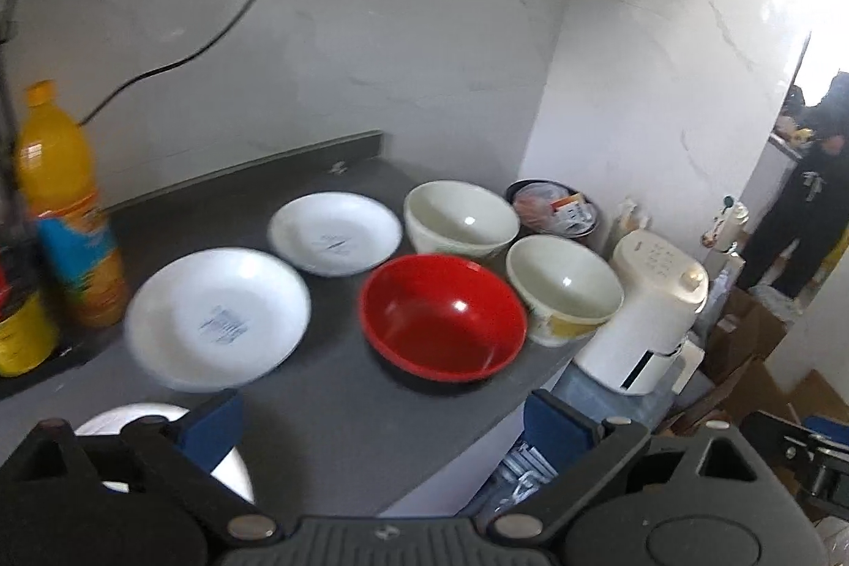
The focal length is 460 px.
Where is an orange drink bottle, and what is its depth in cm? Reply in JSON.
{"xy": [63, 202], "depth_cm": 36.4}
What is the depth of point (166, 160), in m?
0.603
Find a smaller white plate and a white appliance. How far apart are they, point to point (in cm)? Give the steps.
Smaller white plate: at (336, 232), depth ~ 66.2 cm
White appliance: at (644, 321), depth ~ 71.2 cm
Gap across the image ~ 55.0 cm
Depth gap = 71.2 - 66.2 = 5.0 cm
Distance = sqrt(gap across the image**2 + depth gap**2) = sqrt(55.0**2 + 5.0**2) = 55.2 cm
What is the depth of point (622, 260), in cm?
73.3
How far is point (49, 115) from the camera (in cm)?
32.4
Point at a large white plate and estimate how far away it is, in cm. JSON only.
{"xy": [219, 318], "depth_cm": 51.8}
